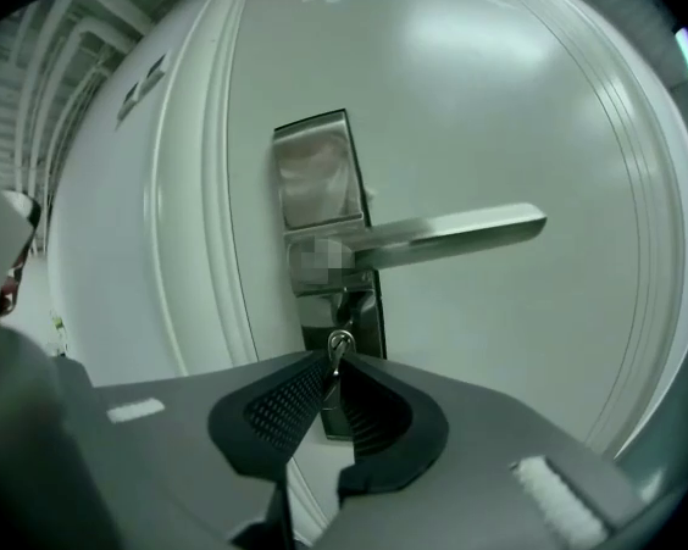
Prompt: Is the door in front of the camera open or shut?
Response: looks shut

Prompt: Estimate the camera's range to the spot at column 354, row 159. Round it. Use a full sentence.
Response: Judging by eye, the spot at column 354, row 159 is 5in from the camera.

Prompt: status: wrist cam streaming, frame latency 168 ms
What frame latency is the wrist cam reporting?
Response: 168 ms

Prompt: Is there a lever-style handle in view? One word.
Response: Yes

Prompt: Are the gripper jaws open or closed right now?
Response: The jaws are closed together at the tips, pinching a small metal item.

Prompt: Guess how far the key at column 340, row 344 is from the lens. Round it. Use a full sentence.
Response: Relative to the camera, the key at column 340, row 344 sits at a depth of 6in.

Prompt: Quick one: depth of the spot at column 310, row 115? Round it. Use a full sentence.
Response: Looking through the camera, the spot at column 310, row 115 is about 5in away.

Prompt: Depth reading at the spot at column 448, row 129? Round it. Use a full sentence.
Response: The distance from the camera to the spot at column 448, row 129 comes out to 4in.

